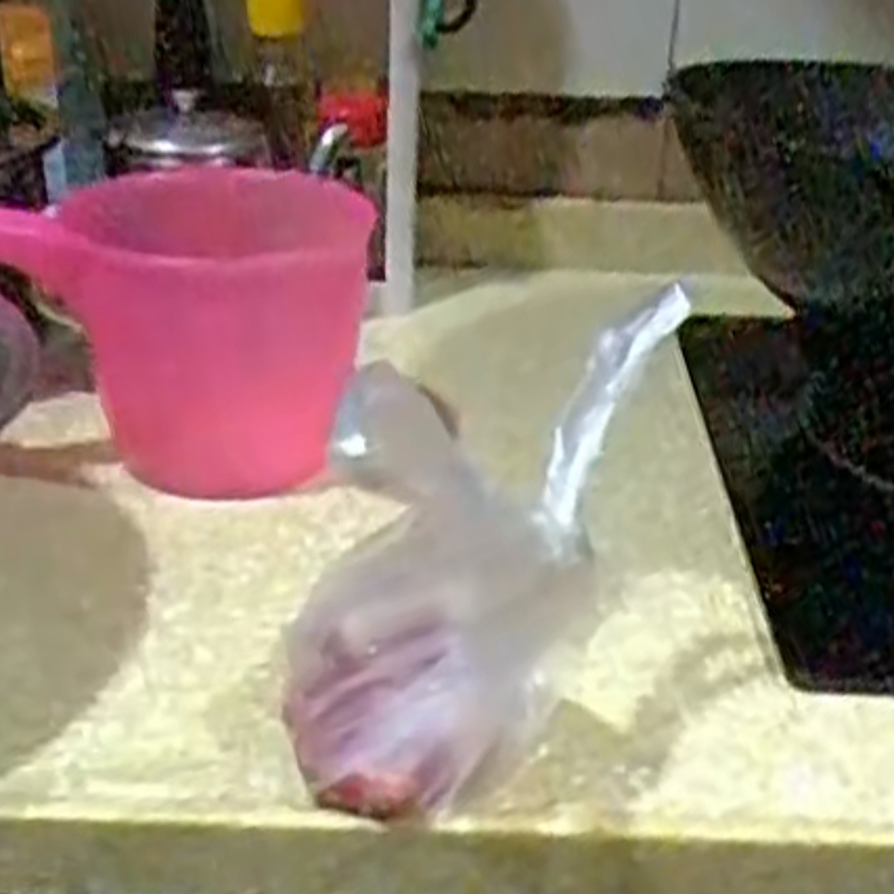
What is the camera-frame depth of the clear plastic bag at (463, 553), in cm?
46.5
